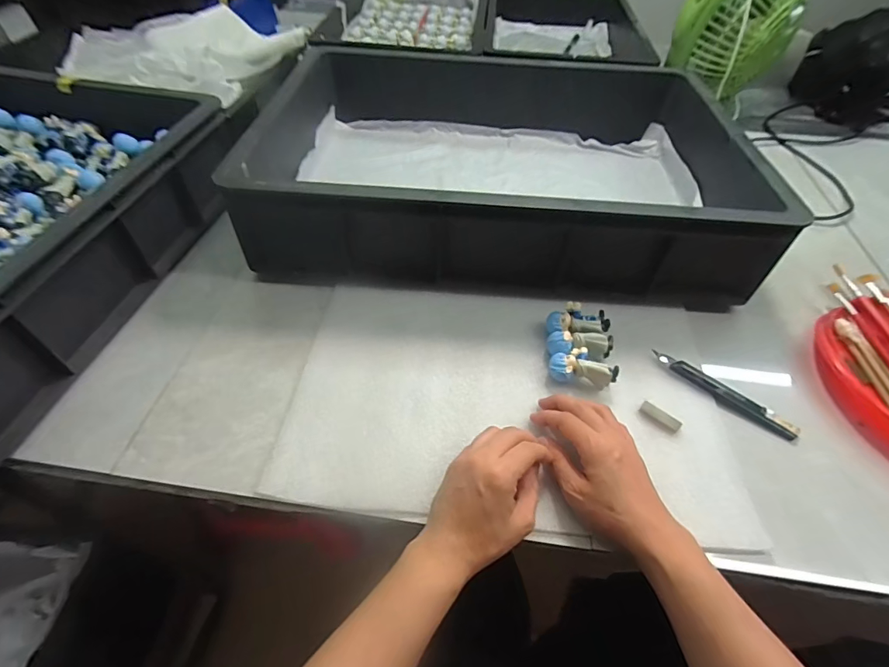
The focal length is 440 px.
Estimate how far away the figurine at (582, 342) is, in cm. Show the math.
Edge pixels: (546, 343), (613, 347)
Real size ≈ 6.8 cm
Size in pixels = √((613 - 546)² + (347 - 343)²) = 67 px
Distance from the camera = focal length × real size / size in pixels = 440 × 6.8 / 67 = 44.7 cm
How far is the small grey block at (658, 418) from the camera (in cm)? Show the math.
Edge pixels: (641, 404), (680, 429)
Real size ≈ 4.3 cm
Size in pixels = √((680 - 641)² + (429 - 404)²) = 46 px
Distance from the camera = focal length × real size / size in pixels = 440 × 4.3 / 46 = 41.1 cm
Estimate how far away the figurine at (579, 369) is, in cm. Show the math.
Edge pixels: (548, 362), (619, 374)
Real size ≈ 7.1 cm
Size in pixels = √((619 - 548)² + (374 - 362)²) = 72 px
Distance from the camera = focal length × real size / size in pixels = 440 × 7.1 / 72 = 43.4 cm
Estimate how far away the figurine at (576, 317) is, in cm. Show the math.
Edge pixels: (546, 320), (610, 320)
Real size ≈ 6.8 cm
Size in pixels = 610 - 546 = 64 px
Distance from the camera = focal length × real size / size in pixels = 440 × 6.8 / 64 = 46.8 cm
